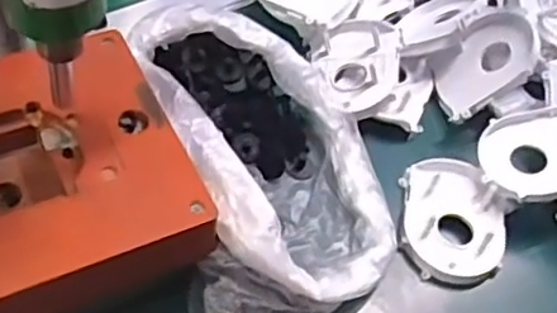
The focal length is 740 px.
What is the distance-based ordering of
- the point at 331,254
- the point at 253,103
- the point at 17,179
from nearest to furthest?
1. the point at 17,179
2. the point at 331,254
3. the point at 253,103

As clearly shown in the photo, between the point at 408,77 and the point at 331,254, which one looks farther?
the point at 408,77

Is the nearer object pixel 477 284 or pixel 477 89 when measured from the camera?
pixel 477 284

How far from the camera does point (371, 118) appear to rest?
524 mm

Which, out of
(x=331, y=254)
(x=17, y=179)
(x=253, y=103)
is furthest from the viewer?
(x=253, y=103)

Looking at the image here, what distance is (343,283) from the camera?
0.429m

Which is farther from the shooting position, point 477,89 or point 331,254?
point 477,89

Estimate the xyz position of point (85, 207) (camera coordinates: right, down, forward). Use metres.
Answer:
(-0.101, 0.026, 0.383)

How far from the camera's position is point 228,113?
1.686ft

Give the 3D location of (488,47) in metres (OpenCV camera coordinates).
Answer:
(0.150, -0.078, 0.540)

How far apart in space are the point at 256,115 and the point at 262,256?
140mm

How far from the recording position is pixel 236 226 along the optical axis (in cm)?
41.0

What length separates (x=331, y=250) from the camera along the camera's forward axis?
465mm

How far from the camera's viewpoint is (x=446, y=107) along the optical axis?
547 mm

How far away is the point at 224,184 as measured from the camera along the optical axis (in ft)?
1.374

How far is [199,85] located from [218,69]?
0.73 inches

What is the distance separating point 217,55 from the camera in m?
0.510

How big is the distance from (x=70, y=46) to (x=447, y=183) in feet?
0.906

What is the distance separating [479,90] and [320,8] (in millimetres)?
129

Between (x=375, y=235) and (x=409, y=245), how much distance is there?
0.94 inches

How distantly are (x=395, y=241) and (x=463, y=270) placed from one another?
4.5 centimetres

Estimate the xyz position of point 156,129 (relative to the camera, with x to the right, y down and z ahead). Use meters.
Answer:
(-0.070, -0.015, 0.418)

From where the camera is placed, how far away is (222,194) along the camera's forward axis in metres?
0.417
